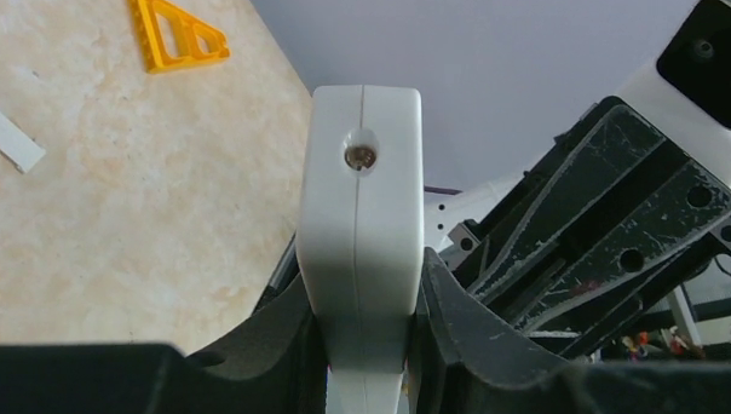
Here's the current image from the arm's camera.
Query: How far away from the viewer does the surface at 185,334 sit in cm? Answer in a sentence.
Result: It's about 48.7 cm away.
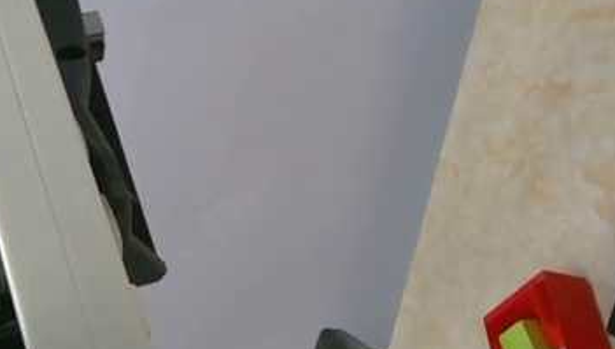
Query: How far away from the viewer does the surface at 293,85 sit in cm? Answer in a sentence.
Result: It's about 72.1 cm away.
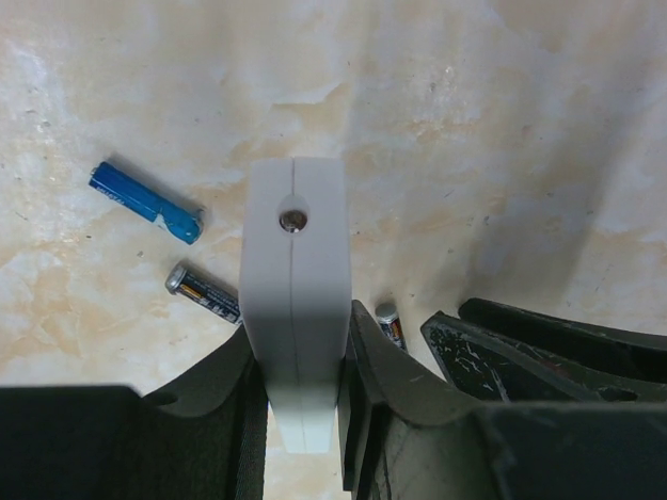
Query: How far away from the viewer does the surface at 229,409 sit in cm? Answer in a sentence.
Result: It's about 7.0 cm away.
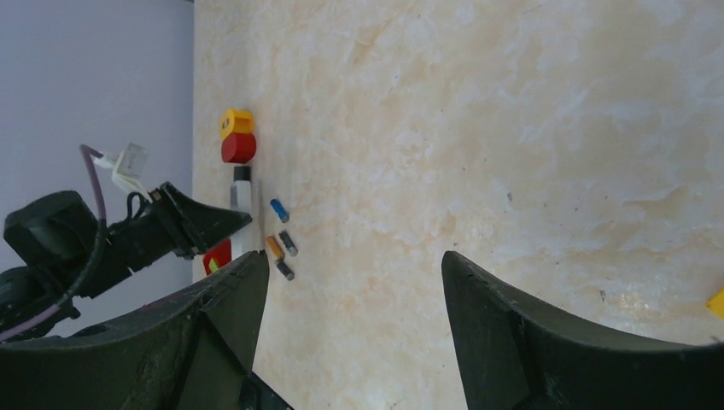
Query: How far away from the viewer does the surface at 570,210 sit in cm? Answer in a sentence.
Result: It's about 23.5 cm away.
